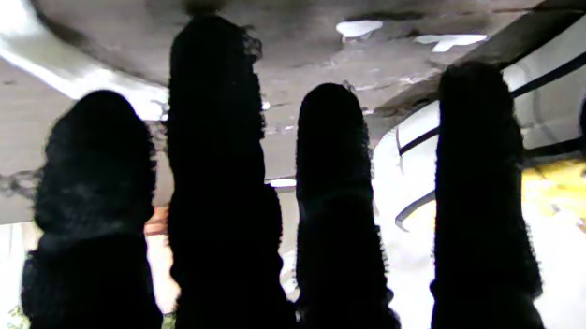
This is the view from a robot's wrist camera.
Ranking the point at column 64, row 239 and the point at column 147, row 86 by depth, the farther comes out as the point at column 147, row 86.
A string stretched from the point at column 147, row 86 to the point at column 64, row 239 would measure 2 inches.
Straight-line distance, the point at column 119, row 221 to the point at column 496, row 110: 3 inches.
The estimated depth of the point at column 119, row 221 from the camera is 4 inches.
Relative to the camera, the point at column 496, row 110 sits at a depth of 4 inches.
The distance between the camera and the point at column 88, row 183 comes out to 3 inches.
